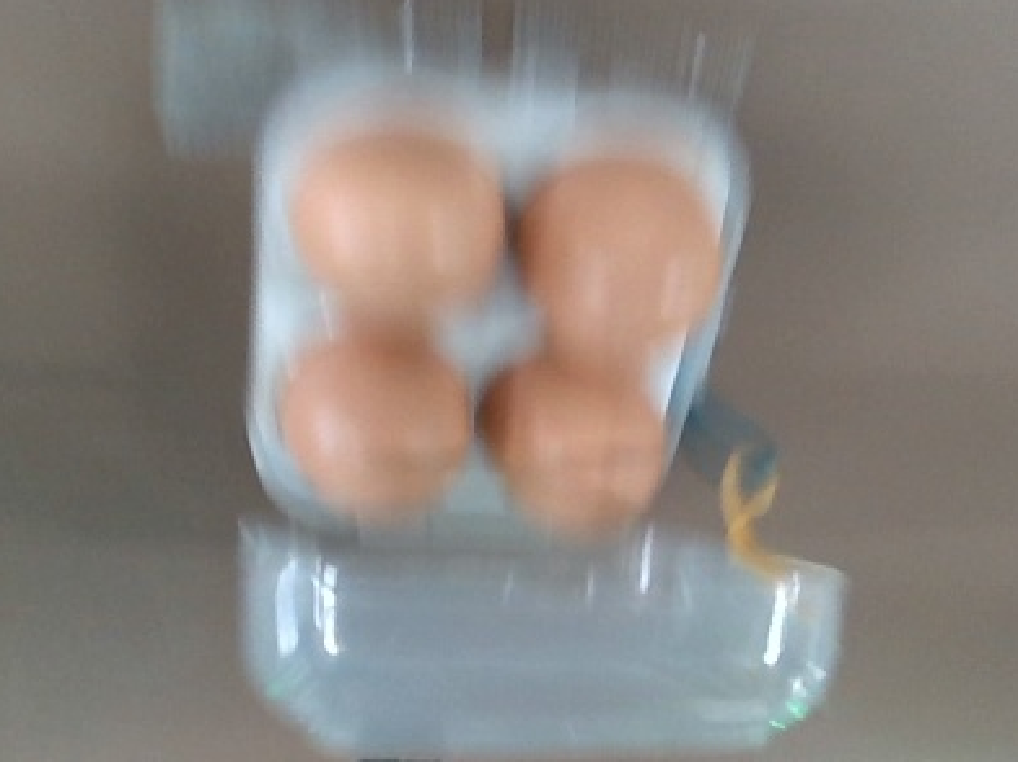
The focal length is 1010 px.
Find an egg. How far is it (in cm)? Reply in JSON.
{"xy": [576, 436], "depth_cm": 23.4}
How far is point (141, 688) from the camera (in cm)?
30.6
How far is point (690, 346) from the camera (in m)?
0.230
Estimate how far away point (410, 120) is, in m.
0.211
